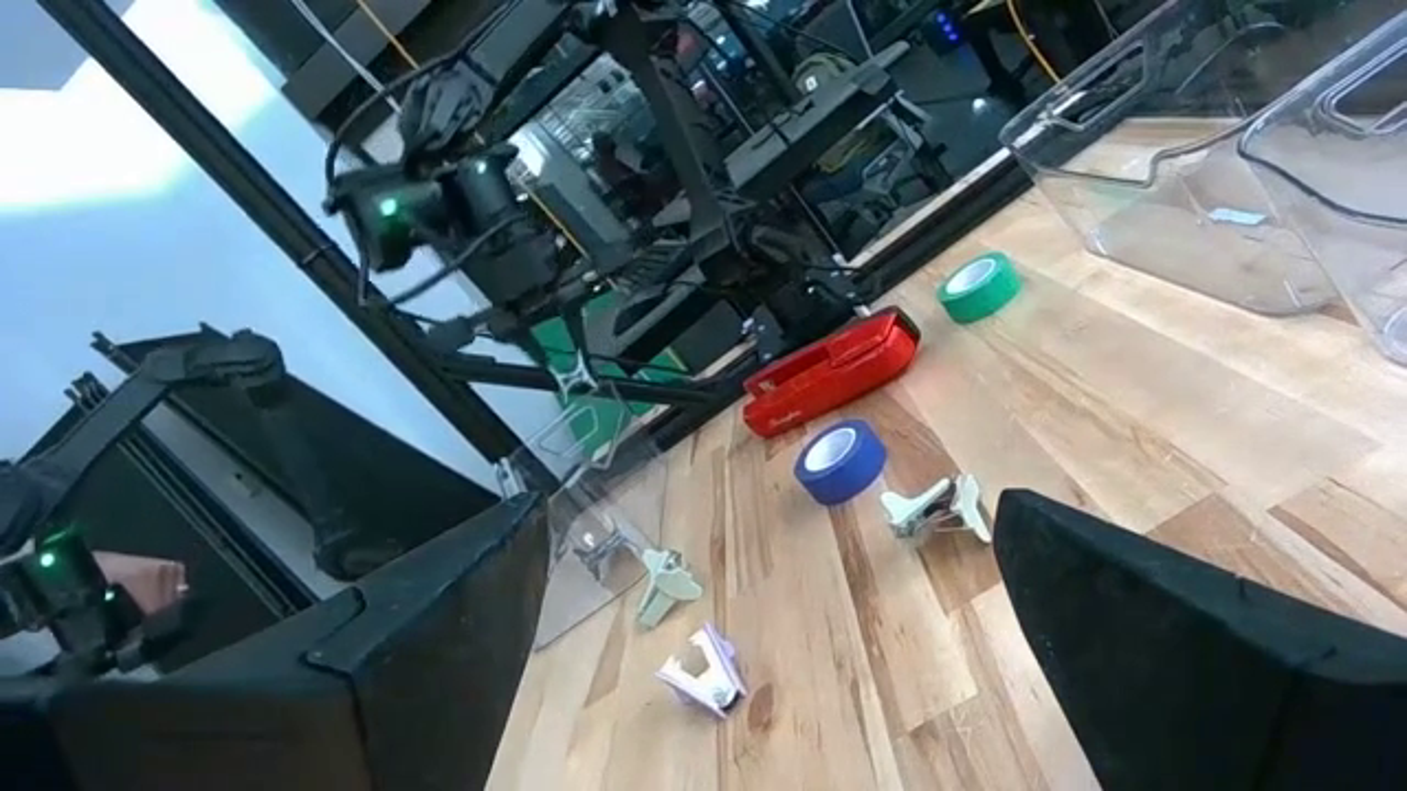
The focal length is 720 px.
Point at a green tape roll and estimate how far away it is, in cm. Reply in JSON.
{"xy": [979, 288], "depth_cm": 54.9}
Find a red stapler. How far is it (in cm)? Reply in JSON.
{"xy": [847, 363], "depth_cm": 58.5}
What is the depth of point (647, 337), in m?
1.194
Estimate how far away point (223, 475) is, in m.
2.665
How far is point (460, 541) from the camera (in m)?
0.086
